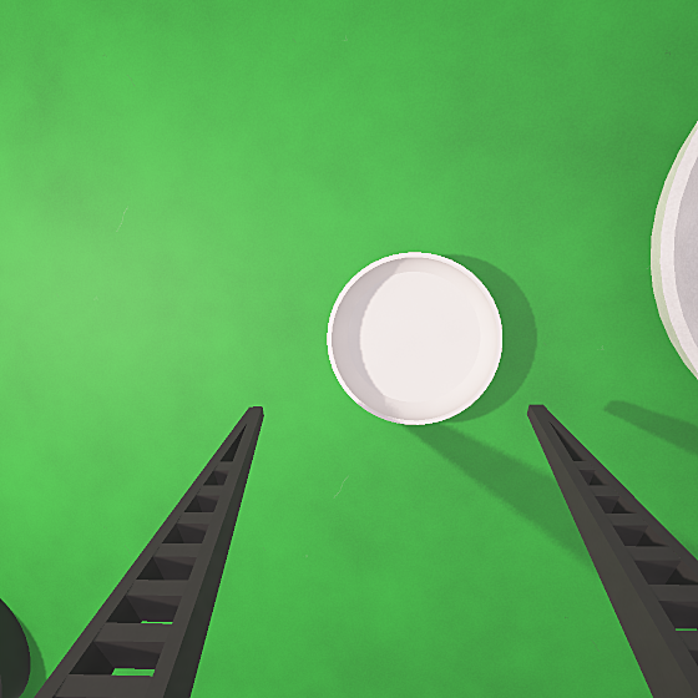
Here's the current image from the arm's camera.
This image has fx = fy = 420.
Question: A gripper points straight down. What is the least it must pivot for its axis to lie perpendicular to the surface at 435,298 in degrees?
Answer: 0

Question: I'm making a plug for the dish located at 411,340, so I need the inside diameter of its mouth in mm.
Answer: 66

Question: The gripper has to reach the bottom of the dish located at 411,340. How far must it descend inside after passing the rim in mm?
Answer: 10

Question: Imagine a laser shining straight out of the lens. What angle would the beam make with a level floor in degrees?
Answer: 78

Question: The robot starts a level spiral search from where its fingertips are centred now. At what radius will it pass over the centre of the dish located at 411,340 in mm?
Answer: 24

